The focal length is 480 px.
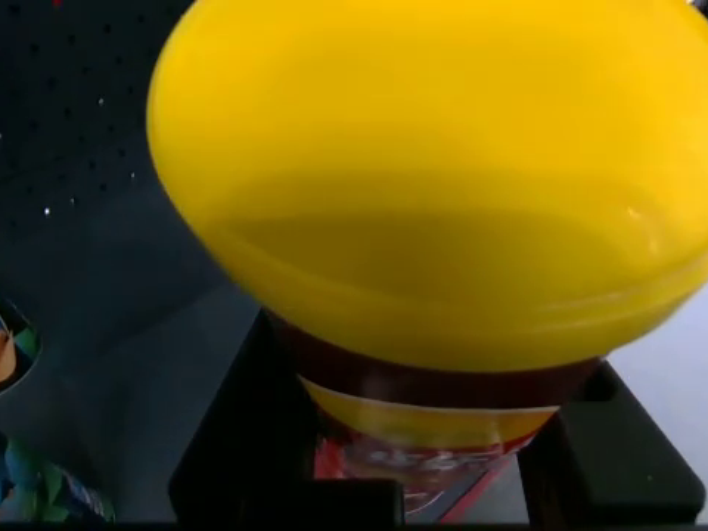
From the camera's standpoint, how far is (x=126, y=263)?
15.81 inches

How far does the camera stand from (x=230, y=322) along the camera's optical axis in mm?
362

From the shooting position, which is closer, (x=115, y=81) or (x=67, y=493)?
(x=67, y=493)

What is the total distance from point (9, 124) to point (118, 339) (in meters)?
0.178

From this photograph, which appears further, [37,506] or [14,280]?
[14,280]

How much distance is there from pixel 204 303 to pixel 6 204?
0.591 ft

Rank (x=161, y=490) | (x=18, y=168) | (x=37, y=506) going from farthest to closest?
1. (x=18, y=168)
2. (x=161, y=490)
3. (x=37, y=506)

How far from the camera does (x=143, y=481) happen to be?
28.6 centimetres

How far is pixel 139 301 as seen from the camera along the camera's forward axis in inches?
14.78

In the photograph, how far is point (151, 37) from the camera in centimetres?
39.3

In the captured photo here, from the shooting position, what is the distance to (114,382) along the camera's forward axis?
1.080ft

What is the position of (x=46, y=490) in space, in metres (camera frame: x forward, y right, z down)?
(0.194, -0.122, 0.090)

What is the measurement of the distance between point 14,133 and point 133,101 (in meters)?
0.091

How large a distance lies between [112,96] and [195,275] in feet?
0.529

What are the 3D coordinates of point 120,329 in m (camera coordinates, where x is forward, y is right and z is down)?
(0.357, -0.170, 0.047)

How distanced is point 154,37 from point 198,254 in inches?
6.99

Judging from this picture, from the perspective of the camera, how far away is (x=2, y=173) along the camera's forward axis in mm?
377

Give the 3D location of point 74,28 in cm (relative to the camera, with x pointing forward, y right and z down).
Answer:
(35.6, -20.2, -17.1)

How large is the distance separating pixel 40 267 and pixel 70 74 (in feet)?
0.505

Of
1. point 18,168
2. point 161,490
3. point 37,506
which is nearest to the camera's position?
point 37,506

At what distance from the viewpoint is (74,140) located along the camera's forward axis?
399 mm

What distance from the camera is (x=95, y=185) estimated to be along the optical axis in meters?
0.428

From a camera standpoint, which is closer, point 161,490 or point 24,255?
point 161,490
